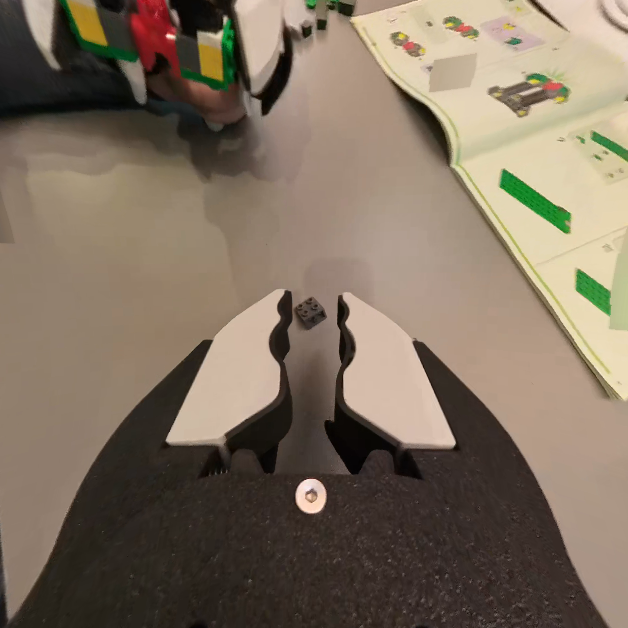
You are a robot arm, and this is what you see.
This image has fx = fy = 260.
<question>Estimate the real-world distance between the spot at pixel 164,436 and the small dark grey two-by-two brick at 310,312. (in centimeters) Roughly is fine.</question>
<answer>Straight line: 12cm.</answer>
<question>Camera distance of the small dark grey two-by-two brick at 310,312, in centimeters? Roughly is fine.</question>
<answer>Somewhere near 18cm.</answer>
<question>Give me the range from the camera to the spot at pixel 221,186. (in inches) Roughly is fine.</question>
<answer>Somewhere near 8in.</answer>
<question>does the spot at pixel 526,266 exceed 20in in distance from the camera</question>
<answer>No</answer>
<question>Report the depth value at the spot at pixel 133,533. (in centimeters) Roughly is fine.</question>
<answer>Around 4cm.</answer>
